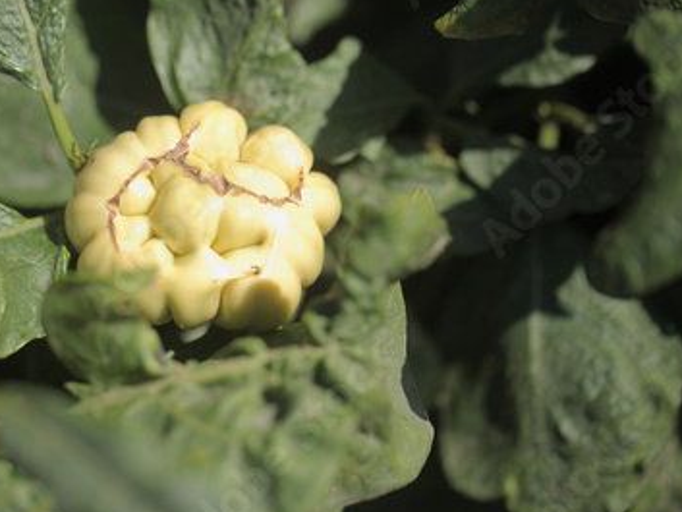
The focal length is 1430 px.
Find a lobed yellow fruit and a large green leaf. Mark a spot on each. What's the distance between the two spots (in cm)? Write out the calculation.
Lobed yellow fruit: pixel (205, 217), depth: about 30.1 cm
Large green leaf: pixel (288, 408), depth: about 27.9 cm
Difference across the image: about 4.1 cm
Depth difference = 30.1 - 27.9 = 2.2 cm
Distance = sqrt(difference across the image^2 + depth difference^2) = sqrt(4.1^2 + 2.2^2) = 4.7 cm
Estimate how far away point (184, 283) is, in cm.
30.3
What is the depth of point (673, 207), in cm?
26.5
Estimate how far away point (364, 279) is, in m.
0.284
